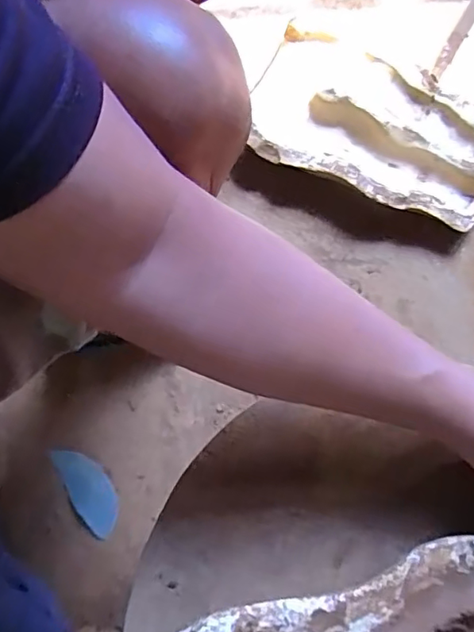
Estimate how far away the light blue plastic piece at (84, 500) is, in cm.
65.7
